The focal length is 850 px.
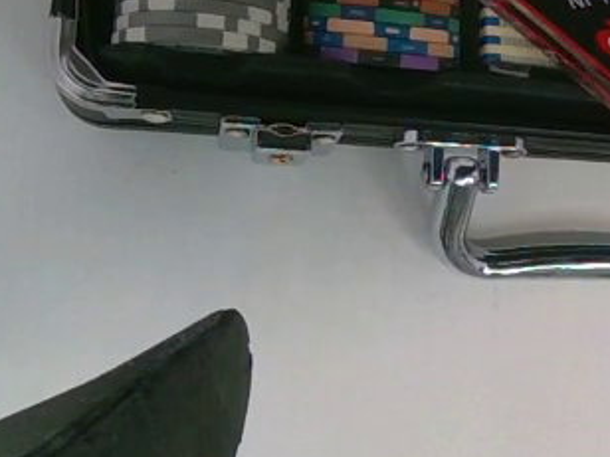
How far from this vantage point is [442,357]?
243 mm

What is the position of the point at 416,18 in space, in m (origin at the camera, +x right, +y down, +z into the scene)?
(0.027, -0.051, 0.204)

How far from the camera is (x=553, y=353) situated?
24.7cm

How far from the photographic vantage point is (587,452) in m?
0.245

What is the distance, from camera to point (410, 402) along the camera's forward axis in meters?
0.240

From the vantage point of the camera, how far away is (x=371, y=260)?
0.797 ft

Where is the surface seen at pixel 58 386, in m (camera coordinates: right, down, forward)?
(-0.059, 0.039, 0.229)

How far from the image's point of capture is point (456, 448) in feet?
0.788

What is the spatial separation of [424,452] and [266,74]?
113mm

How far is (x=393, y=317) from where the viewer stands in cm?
24.2

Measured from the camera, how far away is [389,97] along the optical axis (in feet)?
0.692

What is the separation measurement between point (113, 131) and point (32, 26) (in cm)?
3.3

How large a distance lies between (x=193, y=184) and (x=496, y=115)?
83 mm

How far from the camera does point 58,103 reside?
23.7 centimetres

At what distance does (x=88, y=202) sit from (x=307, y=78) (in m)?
0.069

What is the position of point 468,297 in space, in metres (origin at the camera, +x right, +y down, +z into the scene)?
(0.048, 0.020, 0.246)

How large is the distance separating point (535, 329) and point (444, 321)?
2.9 cm
